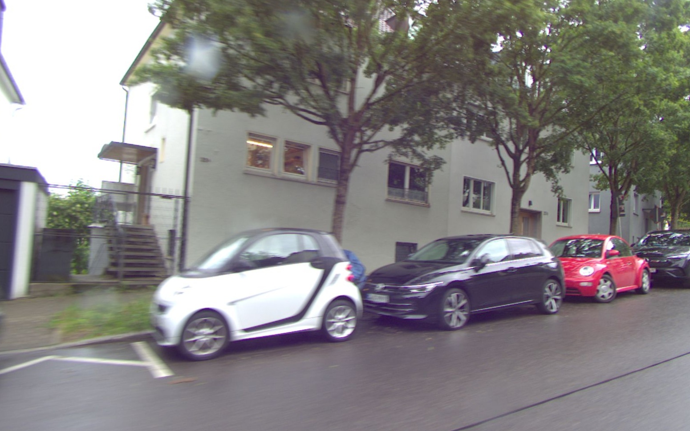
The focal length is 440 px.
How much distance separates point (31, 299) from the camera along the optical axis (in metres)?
8.67

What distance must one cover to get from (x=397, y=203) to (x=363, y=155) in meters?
2.11

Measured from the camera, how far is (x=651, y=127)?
43.8ft

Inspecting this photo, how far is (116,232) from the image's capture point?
1135 cm

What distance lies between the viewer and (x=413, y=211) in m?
15.7

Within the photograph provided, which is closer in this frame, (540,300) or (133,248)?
(540,300)

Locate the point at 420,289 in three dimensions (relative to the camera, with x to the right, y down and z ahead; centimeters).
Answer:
(114, 108, 671)

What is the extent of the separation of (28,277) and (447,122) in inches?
413

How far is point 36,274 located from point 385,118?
326 inches

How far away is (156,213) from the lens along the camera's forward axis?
13.2m

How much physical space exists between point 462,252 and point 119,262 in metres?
7.68

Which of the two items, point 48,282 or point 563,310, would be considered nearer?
point 563,310

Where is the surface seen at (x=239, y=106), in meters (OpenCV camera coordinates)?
(-1.71, -1.69, 7.04)

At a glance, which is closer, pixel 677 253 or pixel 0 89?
pixel 677 253

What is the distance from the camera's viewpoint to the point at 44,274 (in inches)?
367

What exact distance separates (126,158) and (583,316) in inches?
609

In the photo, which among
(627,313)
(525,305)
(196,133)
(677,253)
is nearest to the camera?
(627,313)

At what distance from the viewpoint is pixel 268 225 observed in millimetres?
12166

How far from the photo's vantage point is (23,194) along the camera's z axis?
893 cm

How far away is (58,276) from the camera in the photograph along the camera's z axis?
9437 millimetres

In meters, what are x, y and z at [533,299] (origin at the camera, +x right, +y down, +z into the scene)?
(3.46, 1.49, 8.22)

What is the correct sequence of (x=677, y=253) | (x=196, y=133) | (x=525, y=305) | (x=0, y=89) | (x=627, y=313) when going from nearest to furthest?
1. (x=627, y=313)
2. (x=525, y=305)
3. (x=196, y=133)
4. (x=677, y=253)
5. (x=0, y=89)

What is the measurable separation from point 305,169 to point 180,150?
11.7ft
